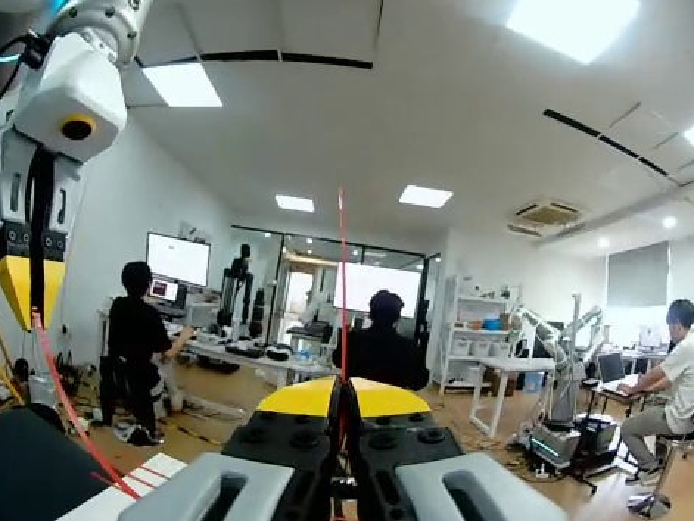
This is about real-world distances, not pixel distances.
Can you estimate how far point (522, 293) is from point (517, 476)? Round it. 359 centimeters.
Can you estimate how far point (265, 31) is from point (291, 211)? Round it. 375 centimeters.
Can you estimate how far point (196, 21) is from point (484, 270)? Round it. 494 centimeters.
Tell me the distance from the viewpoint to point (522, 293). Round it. 462 centimeters.
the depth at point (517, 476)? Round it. 163 centimeters.
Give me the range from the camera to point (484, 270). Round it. 474 centimeters.
